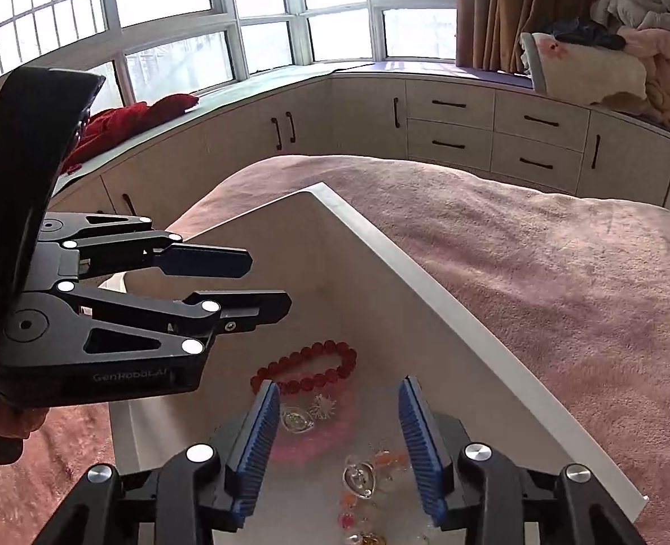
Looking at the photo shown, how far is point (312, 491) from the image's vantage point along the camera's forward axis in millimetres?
187

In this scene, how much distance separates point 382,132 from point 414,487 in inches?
56.59

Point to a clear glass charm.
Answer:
[357,477]

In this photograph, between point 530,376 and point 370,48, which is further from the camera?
point 370,48

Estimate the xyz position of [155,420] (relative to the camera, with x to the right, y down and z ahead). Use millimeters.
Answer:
(-103, 82, 165)

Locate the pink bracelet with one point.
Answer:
[317,439]

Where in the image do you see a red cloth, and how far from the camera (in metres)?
[126, 119], 0.893 metres

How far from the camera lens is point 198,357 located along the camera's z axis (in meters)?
0.107

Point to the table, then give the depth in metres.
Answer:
[482,294], 0.275 metres

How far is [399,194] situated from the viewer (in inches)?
15.95

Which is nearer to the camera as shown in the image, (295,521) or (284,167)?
(295,521)

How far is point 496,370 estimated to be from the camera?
0.426 ft

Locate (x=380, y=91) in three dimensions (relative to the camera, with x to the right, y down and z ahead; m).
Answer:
(0.185, -0.751, 1.286)

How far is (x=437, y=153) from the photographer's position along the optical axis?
132.6 centimetres

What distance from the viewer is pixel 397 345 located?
0.214 meters

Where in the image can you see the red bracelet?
[307,365]

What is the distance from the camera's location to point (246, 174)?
53.6 centimetres

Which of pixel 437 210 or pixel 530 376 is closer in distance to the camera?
pixel 530 376

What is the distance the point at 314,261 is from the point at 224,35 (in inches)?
74.38

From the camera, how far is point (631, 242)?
0.864 ft

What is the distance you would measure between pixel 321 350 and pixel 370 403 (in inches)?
2.35

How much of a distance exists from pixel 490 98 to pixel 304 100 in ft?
2.368
